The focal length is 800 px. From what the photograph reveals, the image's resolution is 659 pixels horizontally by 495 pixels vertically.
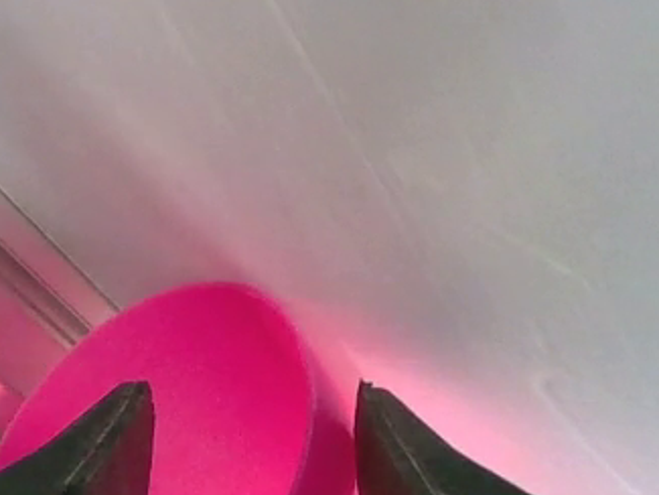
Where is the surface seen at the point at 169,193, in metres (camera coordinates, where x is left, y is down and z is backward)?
(0.029, -0.010, -0.143)

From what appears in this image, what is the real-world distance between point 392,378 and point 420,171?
6.7cm

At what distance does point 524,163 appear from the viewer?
0.288 feet

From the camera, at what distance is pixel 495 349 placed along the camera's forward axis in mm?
124

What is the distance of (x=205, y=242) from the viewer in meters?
0.151

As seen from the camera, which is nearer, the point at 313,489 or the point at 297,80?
the point at 297,80

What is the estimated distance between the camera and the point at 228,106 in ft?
0.360

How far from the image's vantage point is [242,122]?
0.364 feet

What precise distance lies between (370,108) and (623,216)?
0.098 feet

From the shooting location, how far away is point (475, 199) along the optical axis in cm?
9.7

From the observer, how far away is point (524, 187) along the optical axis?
0.091 meters

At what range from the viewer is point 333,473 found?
0.138 m

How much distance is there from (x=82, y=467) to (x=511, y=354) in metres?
0.065

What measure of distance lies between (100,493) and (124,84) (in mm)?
60

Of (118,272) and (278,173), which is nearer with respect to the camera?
(278,173)

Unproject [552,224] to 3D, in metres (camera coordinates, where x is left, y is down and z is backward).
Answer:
(-0.025, -0.002, -0.093)

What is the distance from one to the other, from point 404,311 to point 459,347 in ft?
0.035

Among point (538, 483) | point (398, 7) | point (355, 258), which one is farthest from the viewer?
point (538, 483)

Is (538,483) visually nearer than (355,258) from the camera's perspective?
No

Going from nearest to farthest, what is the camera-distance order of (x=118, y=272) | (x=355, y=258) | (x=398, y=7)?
(x=398, y=7) < (x=355, y=258) < (x=118, y=272)

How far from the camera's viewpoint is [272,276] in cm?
14.8

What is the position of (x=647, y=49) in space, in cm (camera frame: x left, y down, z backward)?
(-2.6, -1.6, -6.9)

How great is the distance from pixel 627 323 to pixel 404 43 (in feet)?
0.149
